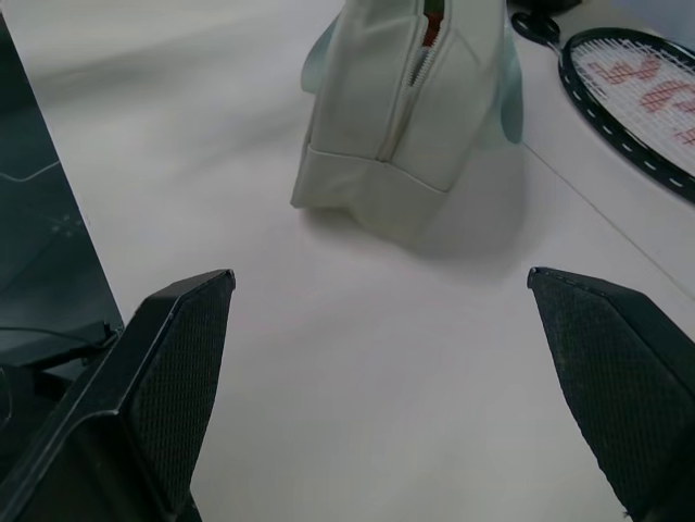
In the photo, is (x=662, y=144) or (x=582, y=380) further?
(x=662, y=144)

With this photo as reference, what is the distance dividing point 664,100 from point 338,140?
1.478 ft

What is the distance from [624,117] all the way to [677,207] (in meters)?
0.121

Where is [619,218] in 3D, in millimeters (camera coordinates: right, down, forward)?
(248, -38, 380)

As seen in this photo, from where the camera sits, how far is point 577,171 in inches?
16.13

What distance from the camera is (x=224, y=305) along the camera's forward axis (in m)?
0.098

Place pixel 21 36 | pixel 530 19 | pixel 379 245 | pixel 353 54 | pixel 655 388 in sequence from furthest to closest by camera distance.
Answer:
pixel 530 19, pixel 21 36, pixel 379 245, pixel 353 54, pixel 655 388

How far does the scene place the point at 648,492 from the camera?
0.209 ft

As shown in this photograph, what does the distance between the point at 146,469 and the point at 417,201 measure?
0.247 meters

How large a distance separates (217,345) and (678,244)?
426mm

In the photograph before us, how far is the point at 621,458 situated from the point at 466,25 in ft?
0.773

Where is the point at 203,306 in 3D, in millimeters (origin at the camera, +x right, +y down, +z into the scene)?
(-27, 9, 83)

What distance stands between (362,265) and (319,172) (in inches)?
2.99

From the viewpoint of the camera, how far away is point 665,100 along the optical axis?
0.487 meters

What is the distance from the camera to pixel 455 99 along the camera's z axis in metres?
0.234

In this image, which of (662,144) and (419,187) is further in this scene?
(662,144)

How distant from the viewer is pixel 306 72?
0.290 m

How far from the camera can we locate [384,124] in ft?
0.814

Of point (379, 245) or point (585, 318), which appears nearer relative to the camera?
point (585, 318)

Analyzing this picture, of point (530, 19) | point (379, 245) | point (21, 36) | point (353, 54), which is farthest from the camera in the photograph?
point (530, 19)

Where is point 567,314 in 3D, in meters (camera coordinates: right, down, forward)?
(0.046, 0.011, 0.087)

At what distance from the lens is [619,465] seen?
0.229 feet

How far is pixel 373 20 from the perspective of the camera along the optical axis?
0.227 metres
